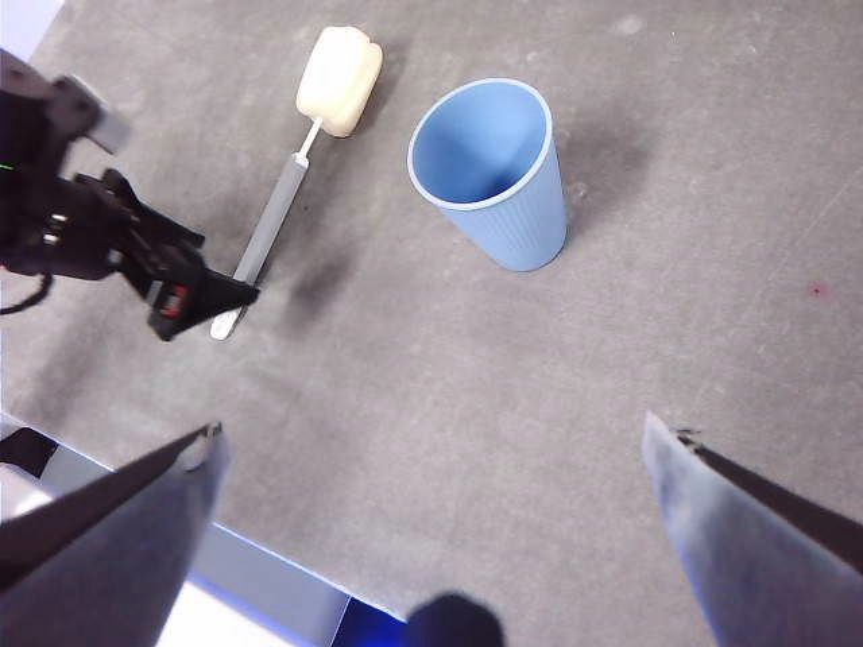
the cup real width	78 mm.
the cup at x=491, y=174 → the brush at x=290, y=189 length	186 mm.
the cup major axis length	114 mm.
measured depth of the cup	408 mm.
